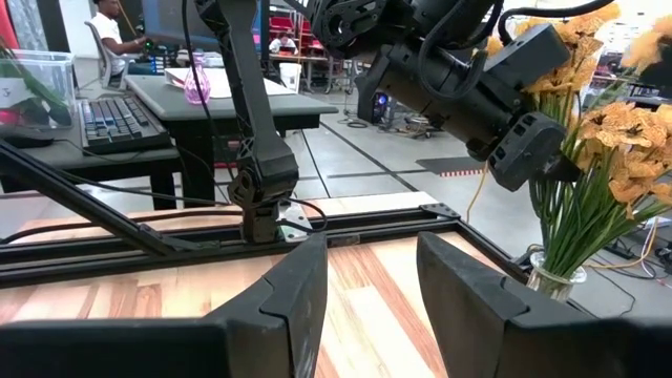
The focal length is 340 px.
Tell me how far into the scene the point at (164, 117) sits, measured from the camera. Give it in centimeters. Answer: Roughly 71.7 centimeters.
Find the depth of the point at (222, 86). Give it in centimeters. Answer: Roughly 91.7 centimeters.
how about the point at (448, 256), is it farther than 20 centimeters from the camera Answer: No.
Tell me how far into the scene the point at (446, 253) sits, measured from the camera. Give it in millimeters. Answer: Roughly 87 millimeters.
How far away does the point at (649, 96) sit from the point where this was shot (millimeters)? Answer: Roughly 2398 millimeters.
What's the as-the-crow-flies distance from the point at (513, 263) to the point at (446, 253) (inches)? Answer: Roughly 20.8 inches.
